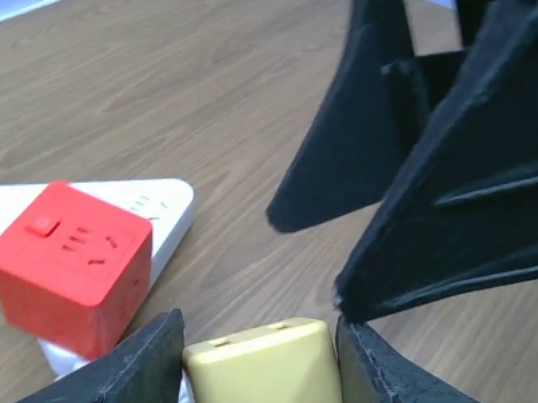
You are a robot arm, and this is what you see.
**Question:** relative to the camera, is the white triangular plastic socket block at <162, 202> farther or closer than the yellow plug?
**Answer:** farther

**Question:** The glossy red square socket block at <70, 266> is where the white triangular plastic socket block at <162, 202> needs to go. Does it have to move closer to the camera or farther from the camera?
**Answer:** closer

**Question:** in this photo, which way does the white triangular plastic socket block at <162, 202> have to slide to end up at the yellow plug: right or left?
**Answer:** right

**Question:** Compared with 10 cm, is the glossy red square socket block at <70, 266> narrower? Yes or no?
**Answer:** yes

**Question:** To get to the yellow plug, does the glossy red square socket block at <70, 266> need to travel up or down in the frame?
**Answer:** down

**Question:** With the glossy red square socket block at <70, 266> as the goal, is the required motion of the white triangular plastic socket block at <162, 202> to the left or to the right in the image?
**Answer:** left

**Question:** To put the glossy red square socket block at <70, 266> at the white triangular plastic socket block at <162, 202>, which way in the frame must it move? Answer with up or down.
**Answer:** up

